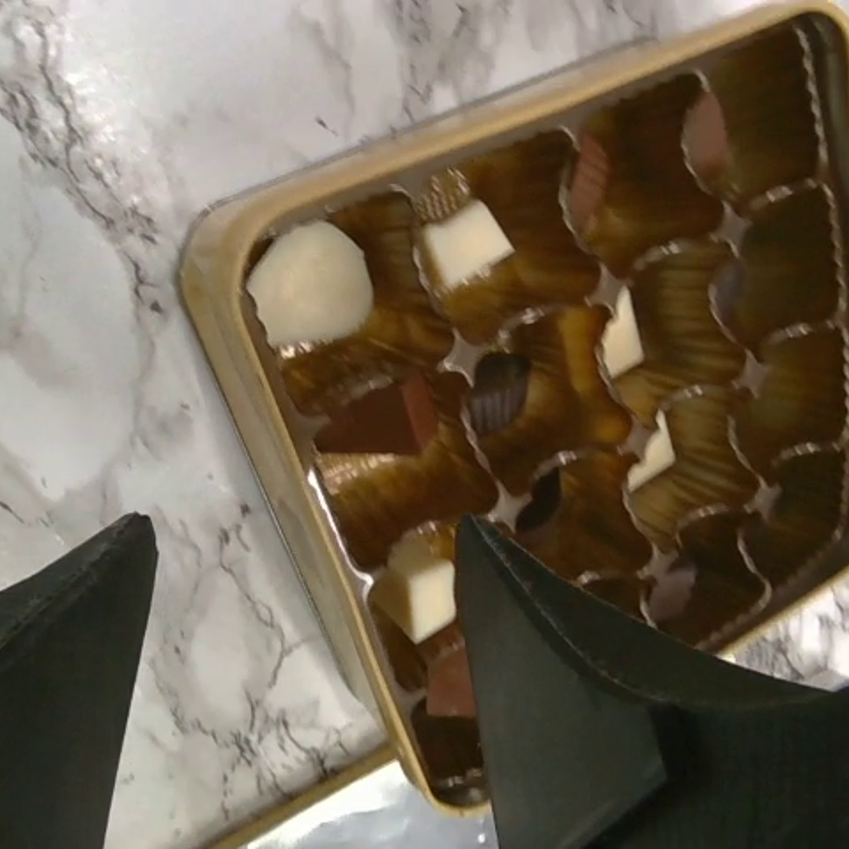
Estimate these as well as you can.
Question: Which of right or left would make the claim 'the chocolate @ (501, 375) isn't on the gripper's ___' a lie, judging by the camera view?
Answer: right

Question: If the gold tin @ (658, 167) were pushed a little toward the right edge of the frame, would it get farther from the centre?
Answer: yes

